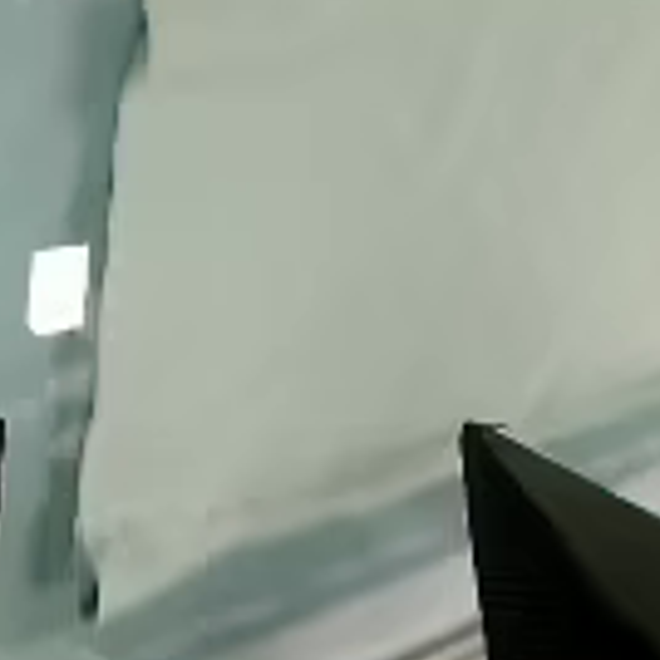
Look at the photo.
Relative to the camera, the surface at 36,450 sits at a depth of 29.0 cm.
Given the surface at 253,401 and the surface at 46,347, the farther one from the lens is the surface at 253,401.
Taking depth into account, the surface at 229,480 and the surface at 253,401 are 2.8 cm apart.
